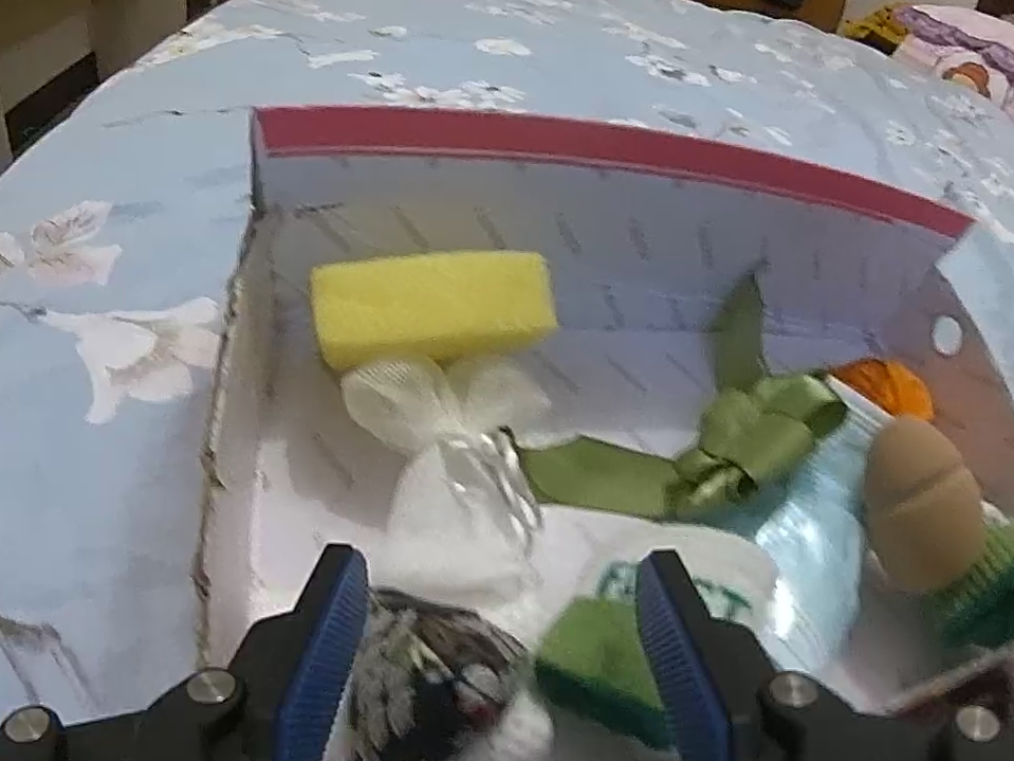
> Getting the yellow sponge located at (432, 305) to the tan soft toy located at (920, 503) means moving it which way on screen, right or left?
right
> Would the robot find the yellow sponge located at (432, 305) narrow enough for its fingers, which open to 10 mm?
nope
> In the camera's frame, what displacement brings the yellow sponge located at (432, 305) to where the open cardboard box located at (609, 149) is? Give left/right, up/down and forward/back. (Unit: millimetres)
53 mm to the right / 51 mm up / 9 mm forward
